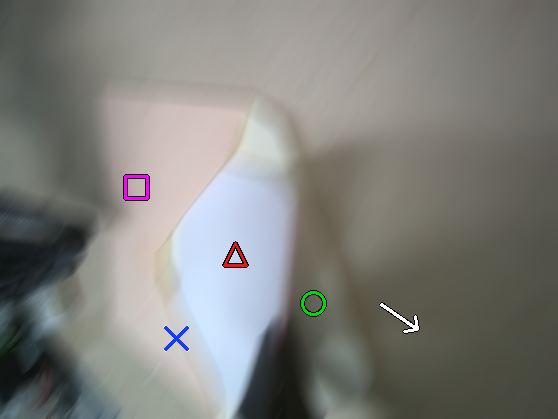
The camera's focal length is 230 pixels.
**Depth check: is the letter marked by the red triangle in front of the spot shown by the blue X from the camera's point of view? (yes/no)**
yes

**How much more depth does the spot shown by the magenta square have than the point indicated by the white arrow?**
That's about 0.061 m.

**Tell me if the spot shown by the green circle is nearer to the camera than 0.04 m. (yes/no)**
no

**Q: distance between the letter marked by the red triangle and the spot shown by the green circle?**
Close to 0.038 m.

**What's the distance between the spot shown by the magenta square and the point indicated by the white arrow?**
The distance is about 0.148 m.

